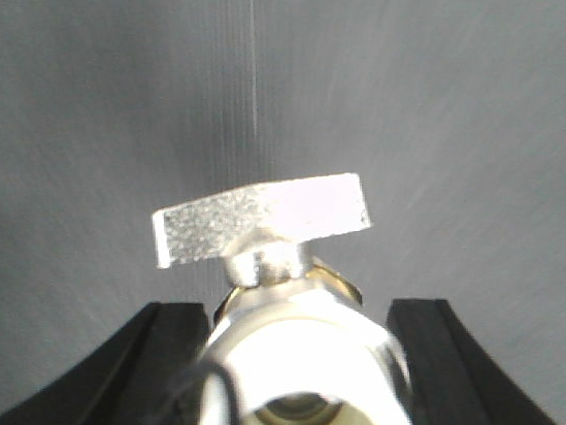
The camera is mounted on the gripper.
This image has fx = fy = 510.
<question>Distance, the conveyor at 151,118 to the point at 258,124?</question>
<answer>not in this picture</answer>
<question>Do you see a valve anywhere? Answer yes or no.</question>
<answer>yes</answer>
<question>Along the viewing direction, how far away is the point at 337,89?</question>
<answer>21.0 cm</answer>
